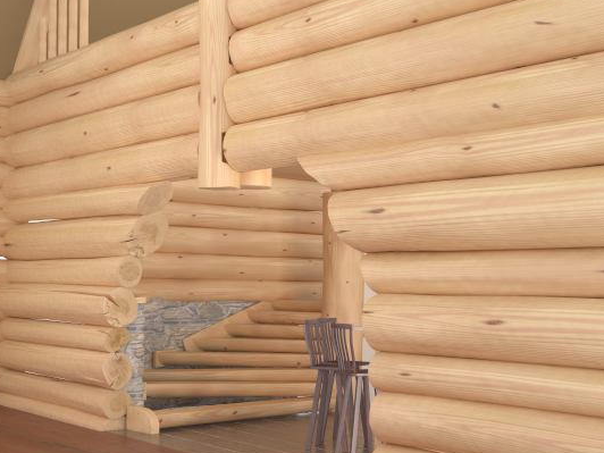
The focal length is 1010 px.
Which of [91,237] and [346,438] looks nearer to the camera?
[346,438]

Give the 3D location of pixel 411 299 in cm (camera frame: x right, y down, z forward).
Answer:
(82, 54, 752)

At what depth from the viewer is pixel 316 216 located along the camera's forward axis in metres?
14.8

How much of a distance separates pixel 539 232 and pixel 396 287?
4.96 ft

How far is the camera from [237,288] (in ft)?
45.5

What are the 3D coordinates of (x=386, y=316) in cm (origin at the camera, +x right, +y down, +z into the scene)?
(64, 68, 761)

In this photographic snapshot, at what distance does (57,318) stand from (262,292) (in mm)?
3042

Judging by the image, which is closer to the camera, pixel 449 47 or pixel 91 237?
pixel 449 47

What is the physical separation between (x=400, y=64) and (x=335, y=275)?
19.3 feet

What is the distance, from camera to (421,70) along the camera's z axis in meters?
7.56

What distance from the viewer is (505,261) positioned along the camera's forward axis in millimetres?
6903

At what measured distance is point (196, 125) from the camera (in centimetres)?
1007

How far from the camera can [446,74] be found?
7.43 metres

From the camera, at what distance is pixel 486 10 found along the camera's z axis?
7146 millimetres

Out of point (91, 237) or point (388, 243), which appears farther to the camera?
point (91, 237)

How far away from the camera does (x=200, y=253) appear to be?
13598mm

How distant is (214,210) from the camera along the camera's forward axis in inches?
537

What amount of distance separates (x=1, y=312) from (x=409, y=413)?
26.0 feet

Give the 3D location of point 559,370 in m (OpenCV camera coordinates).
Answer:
(1.66, 0.93, 6.46)

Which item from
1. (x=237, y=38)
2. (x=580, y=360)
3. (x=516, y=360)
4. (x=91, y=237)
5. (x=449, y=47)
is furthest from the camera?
(x=91, y=237)

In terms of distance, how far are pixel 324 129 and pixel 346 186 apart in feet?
1.66

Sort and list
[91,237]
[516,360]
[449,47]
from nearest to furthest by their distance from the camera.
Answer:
[516,360] < [449,47] < [91,237]

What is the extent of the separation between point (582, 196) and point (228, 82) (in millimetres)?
4222
